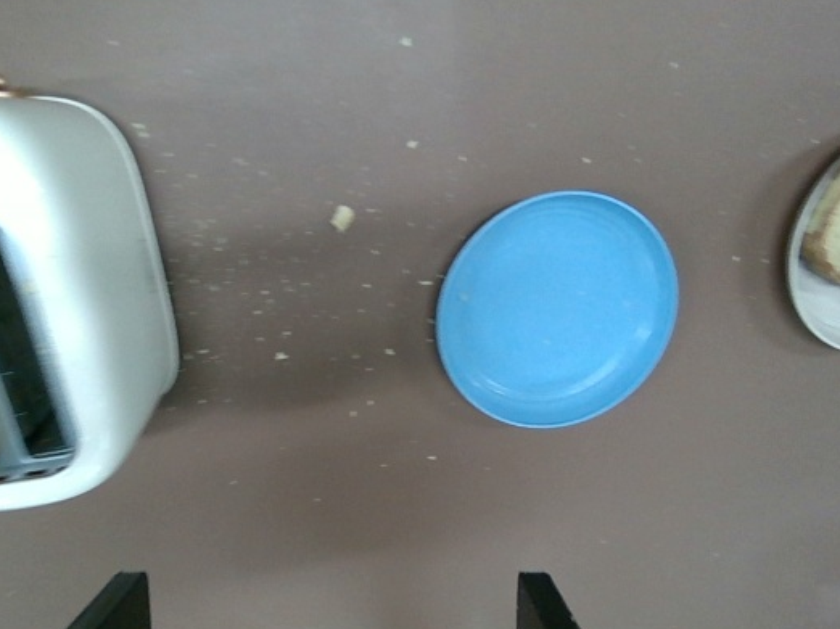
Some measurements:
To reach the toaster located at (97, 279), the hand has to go left.
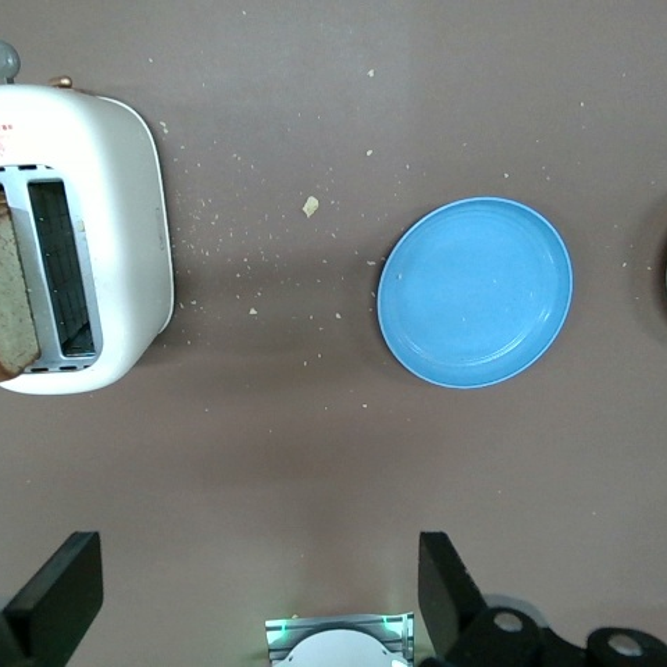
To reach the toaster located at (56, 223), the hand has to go left.
